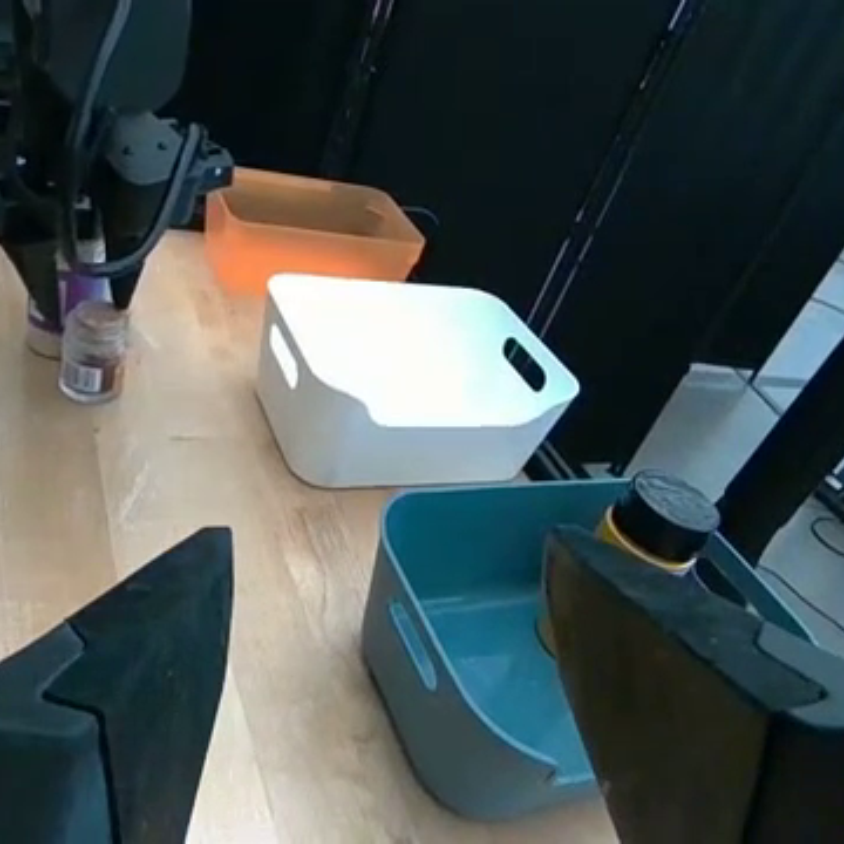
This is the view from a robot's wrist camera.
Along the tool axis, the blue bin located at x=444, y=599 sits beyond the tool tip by 26.9 centimeters.
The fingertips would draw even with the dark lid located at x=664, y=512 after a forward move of 22.6 centimeters.
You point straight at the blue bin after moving 5.9 centimeters right and 18.5 centimeters down.
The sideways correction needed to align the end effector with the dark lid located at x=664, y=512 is 15.3 centimeters right.
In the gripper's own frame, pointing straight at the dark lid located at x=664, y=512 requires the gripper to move down.
